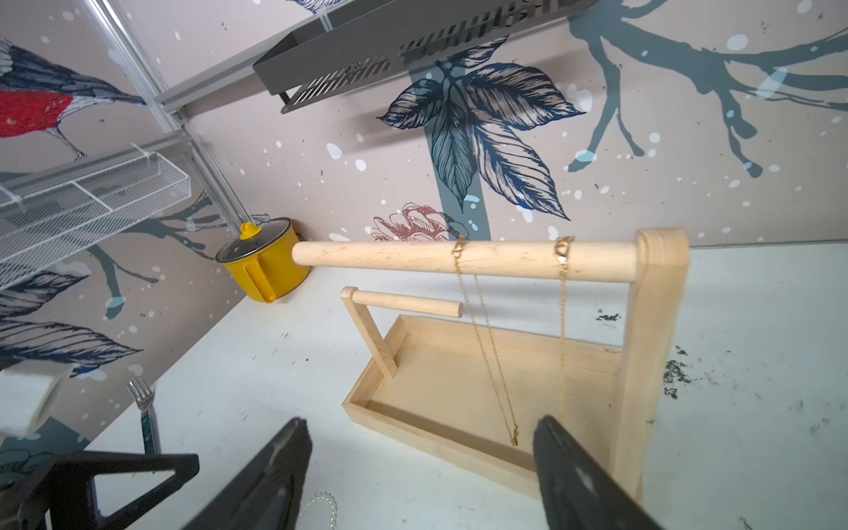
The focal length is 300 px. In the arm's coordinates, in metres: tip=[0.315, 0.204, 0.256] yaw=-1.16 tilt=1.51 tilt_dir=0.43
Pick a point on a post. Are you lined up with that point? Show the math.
Post: pixel (651, 343)
Spot straight below the gripper: below the image
Gap right in the image ≈ 0.100 m
Gap up in the image ≈ 0.047 m
Image right, in the arm's axes = (cos(yaw), sin(yaw)) = (cos(-1.16), sin(-1.16)) = (0.399, -0.917)
Image up, in the arm's axes = (-sin(yaw), cos(yaw)) = (0.917, 0.399)
Move = gap right · image right + gap up · image up = 0.100 · (0.399, -0.917) + 0.047 · (0.917, 0.399) = (0.083, -0.073) m
New position = tip + move = (0.315, 0.204) + (0.083, -0.073) = (0.398, 0.131) m
Distance to move = √(0.083² + (-0.073)²) = 0.111 m
Lined up (within 0.02 m)? 0.111 ≥ 0.02, so no
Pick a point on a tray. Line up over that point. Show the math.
Tray: pixel (399, 425)
Spot straight below the gripper: below the image
Gap right in the image ≈ -0.086 m
Gap up in the image ≈ 0.140 m
Image right, in the arm's axes = (cos(yaw), sin(yaw)) = (cos(-1.16), sin(-1.16)) = (0.399, -0.917)
Image up, in the arm's axes = (-sin(yaw), cos(yaw)) = (0.917, 0.399)
Move = gap right · image right + gap up · image up = -0.086 · (0.399, -0.917) + 0.140 · (0.917, 0.399) = (0.094, 0.135) m
New position = tip + move = (0.315, 0.204) + (0.094, 0.135) = (0.409, 0.339) m
Distance to move = √(0.094² + 0.135²) = 0.165 m
Lined up before the move (within 0.02 m)? 0.165 ≥ 0.02, so no
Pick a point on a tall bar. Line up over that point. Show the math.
Tall bar: pixel (376, 256)
Spot straight below the gripper: below the image
Gap right in the image ≈ -0.032 m
Gap up in the image ≈ 0.115 m
Image right, in the arm's axes = (cos(yaw), sin(yaw)) = (cos(-1.16), sin(-1.16)) = (0.399, -0.917)
Image up, in the arm's axes = (-sin(yaw), cos(yaw)) = (0.917, 0.399)
Move = gap right · image right + gap up · image up = -0.032 · (0.399, -0.917) + 0.115 · (0.917, 0.399) = (0.093, 0.075) m
New position = tip + move = (0.315, 0.204) + (0.093, 0.075) = (0.408, 0.279) m
Distance to move = √(0.093² + 0.075²) = 0.119 m
Lined up before the move (within 0.02 m)? 0.119 ≥ 0.02, so no
